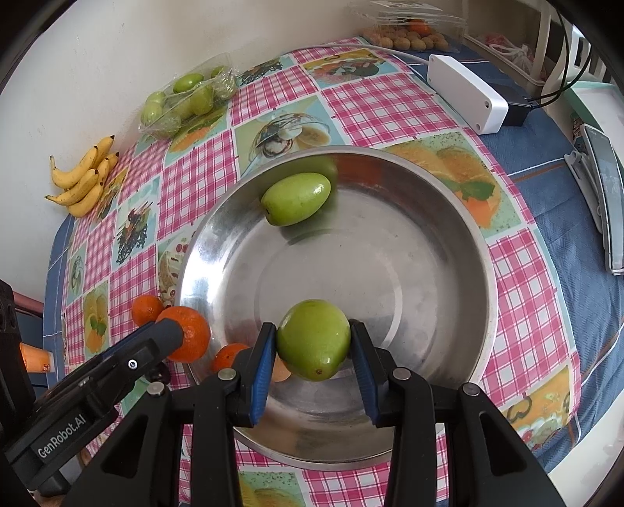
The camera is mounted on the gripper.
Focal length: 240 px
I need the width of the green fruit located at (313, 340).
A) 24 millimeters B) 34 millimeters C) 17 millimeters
B
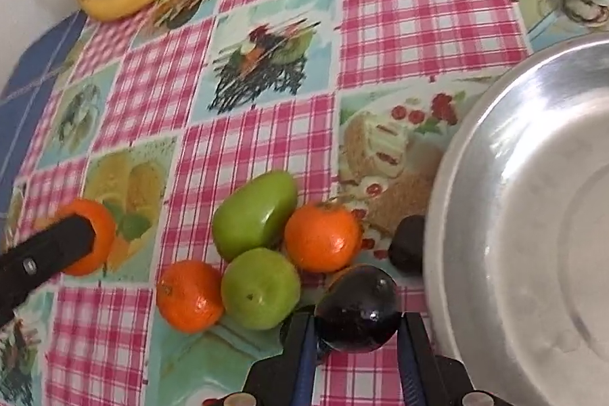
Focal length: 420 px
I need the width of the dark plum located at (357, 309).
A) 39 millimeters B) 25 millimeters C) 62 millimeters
B
